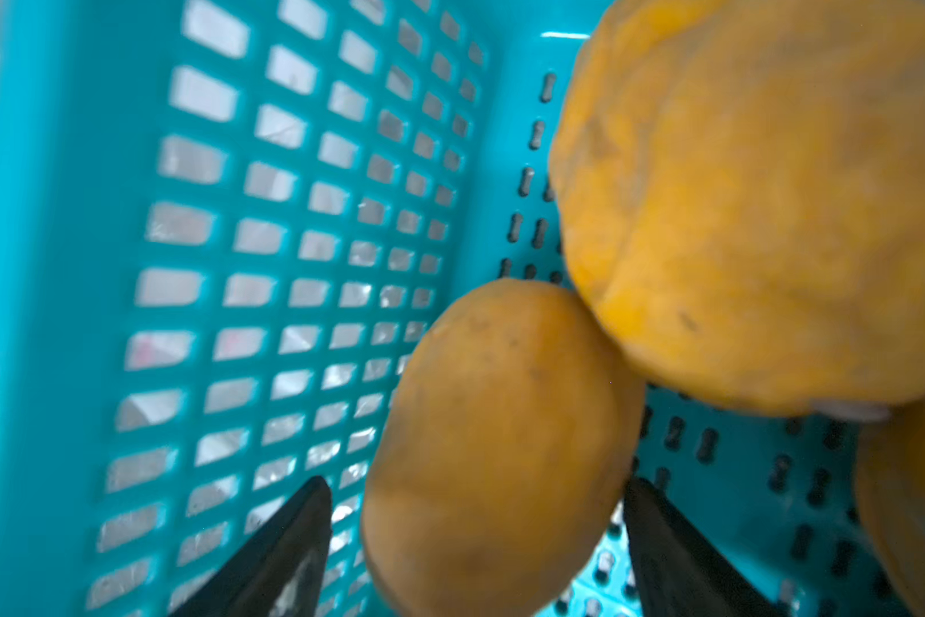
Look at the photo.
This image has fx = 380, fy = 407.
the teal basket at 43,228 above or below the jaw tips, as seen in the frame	above
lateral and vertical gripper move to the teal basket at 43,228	left: 6.0 centimeters and up: 7.0 centimeters
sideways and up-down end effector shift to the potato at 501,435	right: 0.3 centimeters and up: 2.5 centimeters
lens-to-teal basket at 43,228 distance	5.2 centimeters
